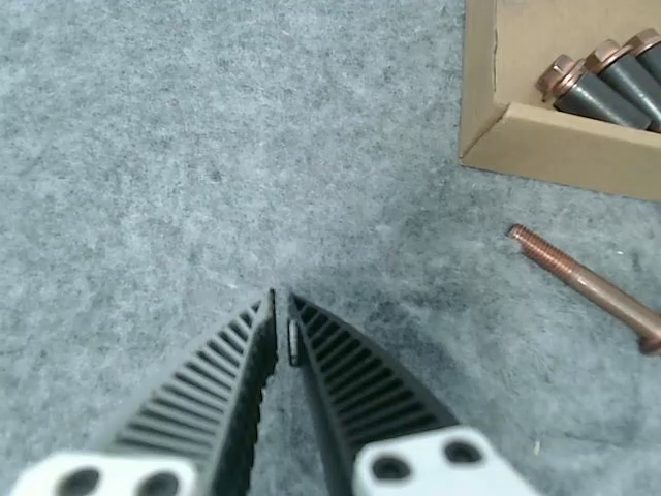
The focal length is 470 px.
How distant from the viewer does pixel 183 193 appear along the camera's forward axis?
16.9 centimetres

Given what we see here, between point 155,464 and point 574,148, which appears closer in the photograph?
point 155,464

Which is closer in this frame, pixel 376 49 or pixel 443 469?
pixel 443 469

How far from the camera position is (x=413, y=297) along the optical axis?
0.16 m

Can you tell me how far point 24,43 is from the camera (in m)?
0.18

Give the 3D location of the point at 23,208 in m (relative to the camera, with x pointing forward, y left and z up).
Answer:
(0.161, 0.105, 0.016)

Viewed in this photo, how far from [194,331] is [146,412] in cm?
6.8

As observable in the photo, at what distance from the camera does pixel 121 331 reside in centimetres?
15.0

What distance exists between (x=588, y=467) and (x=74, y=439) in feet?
0.52

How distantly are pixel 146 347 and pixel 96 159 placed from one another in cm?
7.2

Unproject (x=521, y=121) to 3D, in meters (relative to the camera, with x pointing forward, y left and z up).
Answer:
(0.152, -0.062, 0.043)

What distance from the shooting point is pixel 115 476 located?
0.07 m

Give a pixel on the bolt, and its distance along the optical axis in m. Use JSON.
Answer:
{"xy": [584, 284], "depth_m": 0.165}

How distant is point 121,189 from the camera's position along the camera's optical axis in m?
0.17

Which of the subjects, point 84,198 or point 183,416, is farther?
point 84,198

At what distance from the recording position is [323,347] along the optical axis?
0.11 m

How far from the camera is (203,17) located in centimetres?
19.6

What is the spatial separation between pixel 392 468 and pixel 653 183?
0.16 metres
